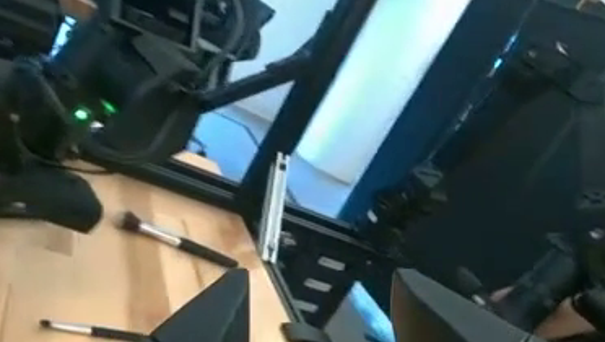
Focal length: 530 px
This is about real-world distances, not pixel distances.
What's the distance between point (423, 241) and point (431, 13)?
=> 349.2 cm
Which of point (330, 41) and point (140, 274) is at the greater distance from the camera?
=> point (330, 41)
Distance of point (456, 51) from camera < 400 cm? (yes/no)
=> yes
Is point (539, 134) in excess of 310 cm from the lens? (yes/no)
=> no
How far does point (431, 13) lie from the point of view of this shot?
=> 402.3 cm
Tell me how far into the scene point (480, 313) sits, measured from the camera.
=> 8.4 cm
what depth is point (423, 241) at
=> 86.0 cm
